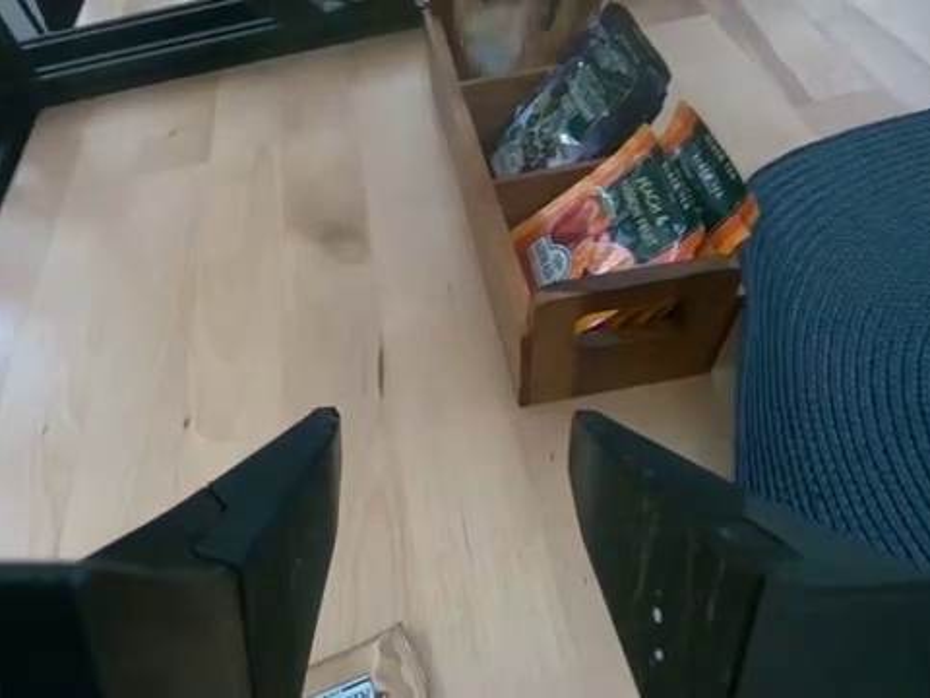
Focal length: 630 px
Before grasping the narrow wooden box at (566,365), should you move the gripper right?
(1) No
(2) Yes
(2)
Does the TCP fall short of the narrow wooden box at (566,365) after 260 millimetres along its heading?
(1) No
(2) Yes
(1)
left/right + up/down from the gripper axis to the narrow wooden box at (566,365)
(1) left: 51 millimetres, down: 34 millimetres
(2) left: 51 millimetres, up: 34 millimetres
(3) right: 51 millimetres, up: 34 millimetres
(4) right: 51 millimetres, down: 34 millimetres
(4)
